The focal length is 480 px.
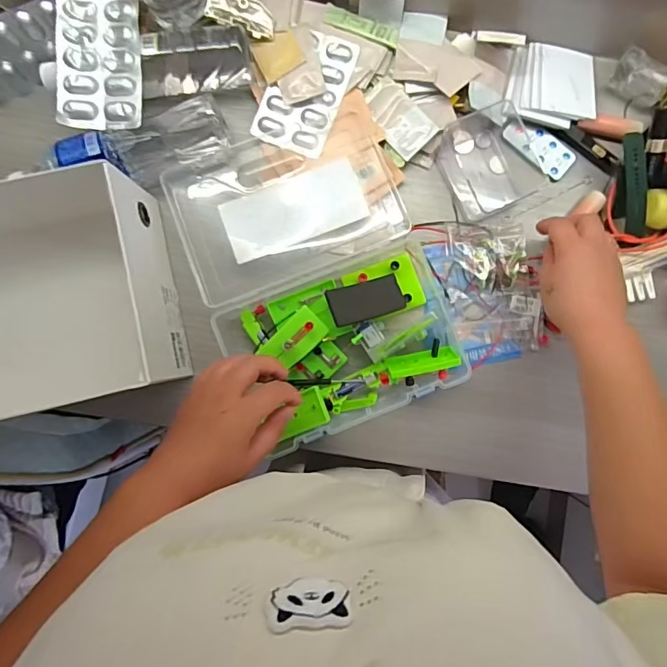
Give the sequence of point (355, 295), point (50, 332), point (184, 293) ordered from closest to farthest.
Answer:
point (355, 295)
point (184, 293)
point (50, 332)

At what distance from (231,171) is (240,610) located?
43.2 cm

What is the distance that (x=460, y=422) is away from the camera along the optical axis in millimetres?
555

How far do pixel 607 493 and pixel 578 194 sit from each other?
1.109ft

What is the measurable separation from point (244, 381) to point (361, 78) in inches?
13.94

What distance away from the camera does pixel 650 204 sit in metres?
0.488

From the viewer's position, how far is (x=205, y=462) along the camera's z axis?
15.55 inches

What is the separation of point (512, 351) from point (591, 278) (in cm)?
13.2

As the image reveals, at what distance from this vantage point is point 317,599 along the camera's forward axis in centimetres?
25.1

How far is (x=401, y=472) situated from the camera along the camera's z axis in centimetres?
55.4

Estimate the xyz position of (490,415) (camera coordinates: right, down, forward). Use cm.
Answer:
(18.6, 9.4, 55.5)

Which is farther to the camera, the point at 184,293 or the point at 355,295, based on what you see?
the point at 184,293

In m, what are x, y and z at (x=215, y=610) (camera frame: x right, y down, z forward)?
(-0.056, 0.133, 0.245)

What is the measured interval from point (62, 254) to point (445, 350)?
0.537 metres

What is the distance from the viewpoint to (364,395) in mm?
526

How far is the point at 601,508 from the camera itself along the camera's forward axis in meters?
0.369

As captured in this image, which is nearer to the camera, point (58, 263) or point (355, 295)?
point (355, 295)

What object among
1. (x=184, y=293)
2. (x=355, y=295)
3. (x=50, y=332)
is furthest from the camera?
(x=50, y=332)

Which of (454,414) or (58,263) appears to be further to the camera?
(58,263)

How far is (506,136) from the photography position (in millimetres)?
526

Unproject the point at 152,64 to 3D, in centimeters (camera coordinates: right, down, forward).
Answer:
(-18.6, -28.3, 50.6)

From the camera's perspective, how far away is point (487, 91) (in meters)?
0.513

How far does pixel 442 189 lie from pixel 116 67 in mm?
361
